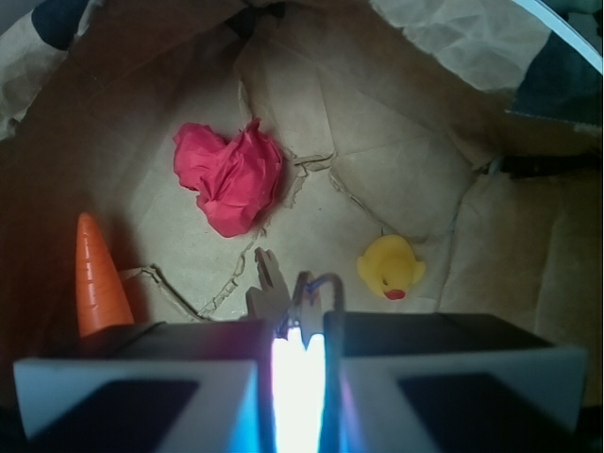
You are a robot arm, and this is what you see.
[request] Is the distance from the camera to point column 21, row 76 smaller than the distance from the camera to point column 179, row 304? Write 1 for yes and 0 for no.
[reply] 1
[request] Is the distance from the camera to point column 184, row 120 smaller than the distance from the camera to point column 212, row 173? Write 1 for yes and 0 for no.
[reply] 0
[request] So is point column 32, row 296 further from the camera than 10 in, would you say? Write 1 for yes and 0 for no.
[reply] 0
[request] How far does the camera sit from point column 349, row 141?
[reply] 6.8 in
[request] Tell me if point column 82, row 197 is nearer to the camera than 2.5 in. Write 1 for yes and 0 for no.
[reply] 0
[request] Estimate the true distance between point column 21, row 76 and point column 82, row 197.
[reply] 3.4 in
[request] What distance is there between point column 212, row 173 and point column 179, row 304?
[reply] 3.4 in
